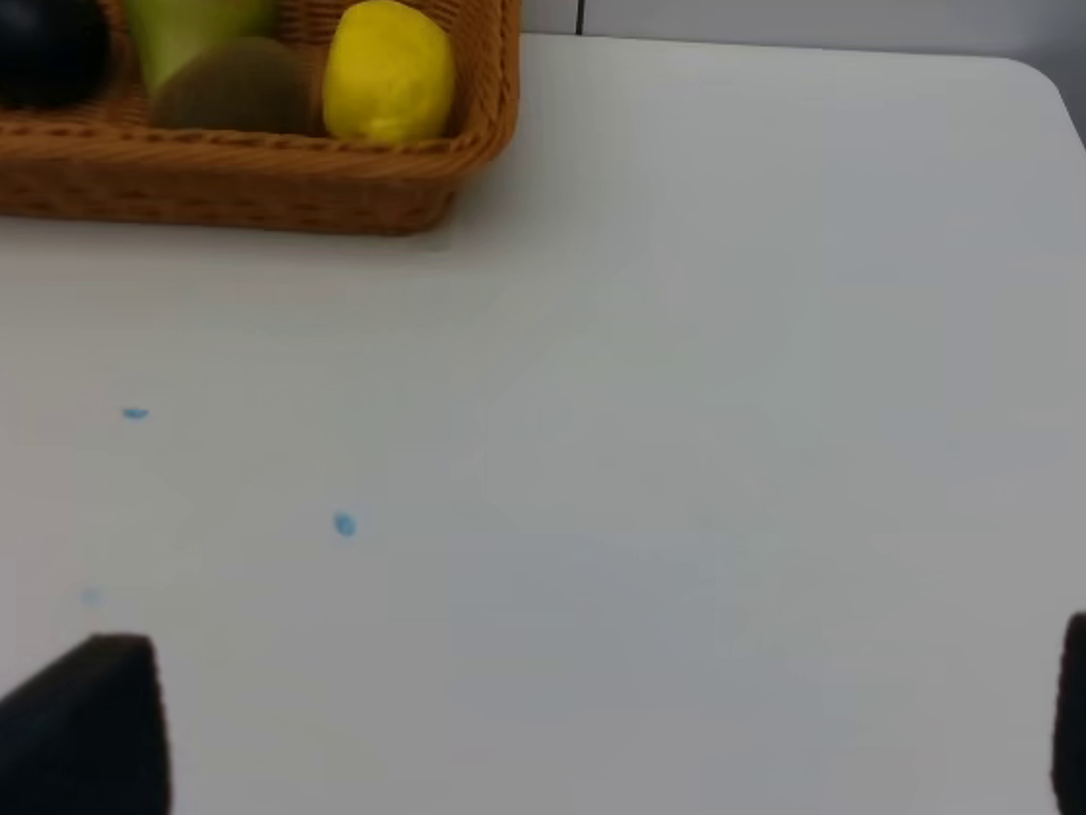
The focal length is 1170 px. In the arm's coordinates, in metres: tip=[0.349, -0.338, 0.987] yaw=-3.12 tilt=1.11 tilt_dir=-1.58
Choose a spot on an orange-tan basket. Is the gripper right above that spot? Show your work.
Orange-tan basket: at (247, 183)
Where the gripper would land: below the image
Error right in the image ≈ -0.130 m
Error up in the image ≈ 0.341 m
Image right, in the arm's axes = (cos(yaw), sin(yaw)) = (cos(-3.12), sin(-3.12)) = (-1.000, -0.022)
Image up, in the arm's axes = (-sin(yaw), cos(yaw)) = (0.022, -1.000)
Move = error right · image right + error up · image up = -0.130 · (-1.000, -0.022) + 0.341 · (0.022, -1.000) = (0.138, -0.338) m
Target = tip + move = (0.349, -0.338) + (0.138, -0.338) = (0.487, -0.676) m
Distance to move = √(0.138² + (-0.338)²) = 0.365 m
Lined up (within 0.02 m)? 0.365 ≥ 0.02, so no
